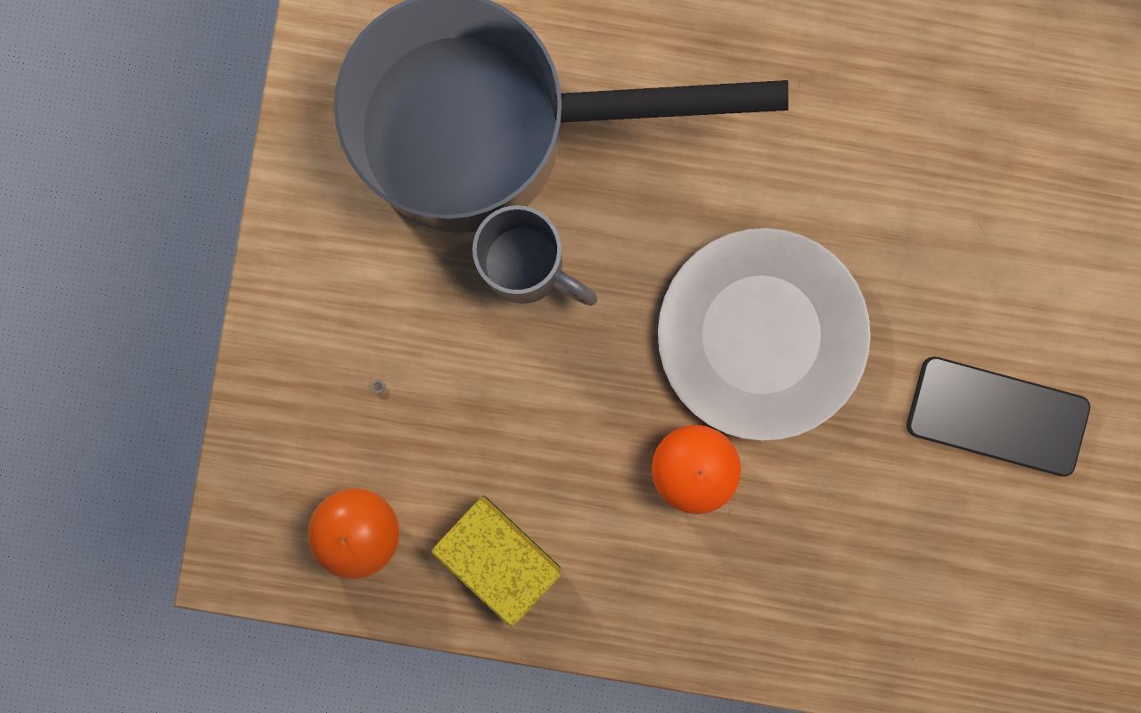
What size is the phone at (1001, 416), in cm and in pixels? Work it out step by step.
True size ≈ 14.1 cm
Edges: (915, 393), (1082, 439)
Size in pixels = √((1082 - 915)² + (439 - 393)²) = 173 px
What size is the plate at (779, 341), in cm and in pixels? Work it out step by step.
True size ≈ 17.1 cm
Edges: (670, 287), (859, 381)
Size in pixels = √((859 - 670)² + (381 - 287)²) = 211 px
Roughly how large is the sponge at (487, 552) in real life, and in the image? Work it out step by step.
True size ≈ 8.8 cm
Edges: (456, 522), (537, 599)
Size in pixels = √((537 - 456)² + (599 - 522)²) = 112 px
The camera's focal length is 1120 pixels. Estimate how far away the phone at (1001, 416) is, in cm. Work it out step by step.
Depth = focal length · true size / size in pixels = 1120 · 14.1 / 173 = 91.3 cm
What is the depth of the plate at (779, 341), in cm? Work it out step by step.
Depth = focal length · true size / size in pixels = 1120 · 17.1 / 211 = 90.8 cm
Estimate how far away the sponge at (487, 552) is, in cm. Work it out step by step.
Depth = focal length · true size / size in pixels = 1120 · 8.8 / 112 = 88.0 cm
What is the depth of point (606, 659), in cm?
92.0
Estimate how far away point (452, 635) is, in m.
0.920
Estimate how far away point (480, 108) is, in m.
0.927
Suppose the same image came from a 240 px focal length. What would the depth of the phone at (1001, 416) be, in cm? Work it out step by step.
Depth = focal length · true size / size in pixels = 240 · 14.1 / 173 = 19.6 cm
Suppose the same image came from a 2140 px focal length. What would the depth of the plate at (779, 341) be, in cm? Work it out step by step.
Depth = focal length · true size / size in pixels = 2140 · 17.1 / 211 = 173.4 cm
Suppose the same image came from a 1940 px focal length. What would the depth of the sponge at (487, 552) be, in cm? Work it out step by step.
Depth = focal length · true size / size in pixels = 1940 · 8.8 / 112 = 152.4 cm
